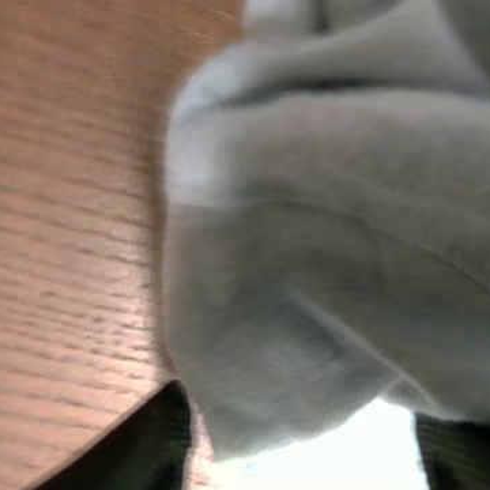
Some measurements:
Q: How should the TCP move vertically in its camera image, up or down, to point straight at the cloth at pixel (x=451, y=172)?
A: Move the hand up.
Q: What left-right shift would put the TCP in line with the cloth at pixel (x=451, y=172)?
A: For the cloth at pixel (x=451, y=172): 2.6 cm right.
